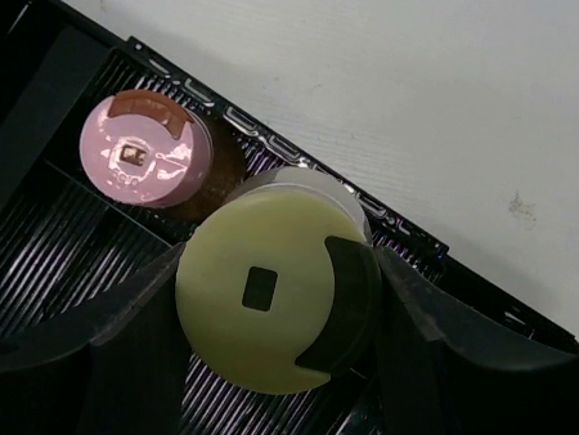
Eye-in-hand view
At what distance from the camera does the pale-yellow-capped bottle @ [252, 287] appear?
1. 21.6 cm 2. 11.2 cm
2.

Give me the depth of point [147, 416].
1. 4.9 cm 2. 10.3 cm
2.

Relative to the camera, is the black ridged tray @ [1, 113] farther off than the pink-capped bottle @ [146, 149]?
1. No 2. Yes
2.

Please tell me whether point [357, 131] or point [134, 412] is farther from the camera.
1. point [357, 131] 2. point [134, 412]
1.

From the camera's point of view, is point [178, 292] or point [8, 291] farther away?
1. point [8, 291] 2. point [178, 292]
1.

How far back from the lens is point [219, 228]?
1. 11.1 cm 2. 5.8 cm
1.

Find the distance between the pink-capped bottle @ [146, 149] and the black ridged tray @ [1, 113].
1. 9.3 cm 2. 16.9 cm
2.

Any idea how far point [43, 241] is from the pale-yellow-capped bottle @ [252, 287]?
1. 14.6 cm 2. 23.3 cm
2.

